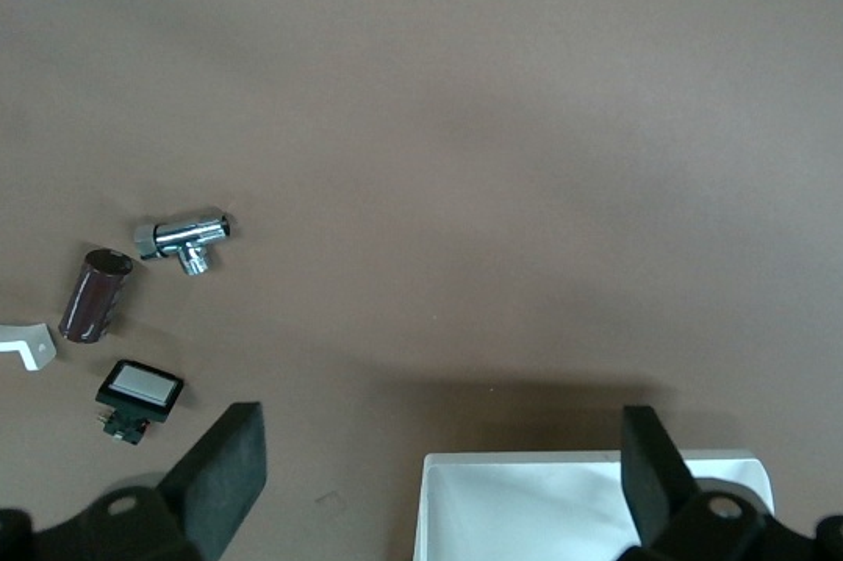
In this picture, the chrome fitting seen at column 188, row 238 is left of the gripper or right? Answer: left
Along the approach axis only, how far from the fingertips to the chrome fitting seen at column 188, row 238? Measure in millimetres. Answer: 244
